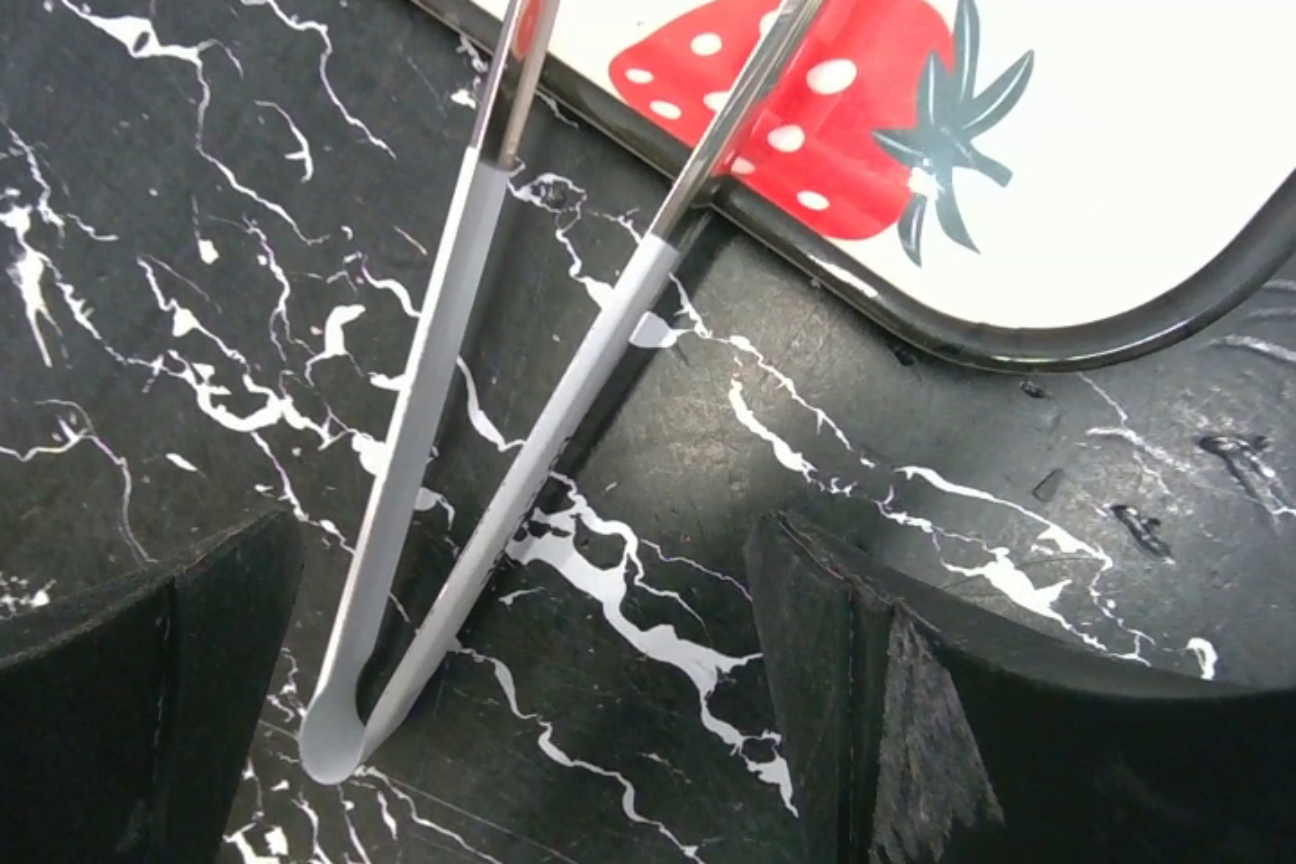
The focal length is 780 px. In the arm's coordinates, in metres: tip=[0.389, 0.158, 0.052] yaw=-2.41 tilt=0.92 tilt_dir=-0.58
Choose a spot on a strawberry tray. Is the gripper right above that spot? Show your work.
Strawberry tray: pixel (1032, 170)
Going straight down, the gripper lands at: (579, 511)
Offset right in the image ≈ 0.097 m
Offset up in the image ≈ 0.070 m
Image right, in the arm's axes = (cos(yaw), sin(yaw)) = (cos(-2.41), sin(-2.41)) = (-0.744, -0.668)
Image up, in the arm's axes = (-sin(yaw), cos(yaw)) = (0.668, -0.744)
Move = offset right × image right + offset up × image up = 0.097 × (-0.744, -0.668) + 0.070 × (0.668, -0.744) = (-0.025, -0.117) m
Goal = tip + move = (0.389, 0.158) + (-0.025, -0.117) = (0.364, 0.041) m
Distance to move = √((-0.025)² + (-0.117)²) = 0.120 m
Lined up (within 0.02 m)? 0.120 ≥ 0.02, so no
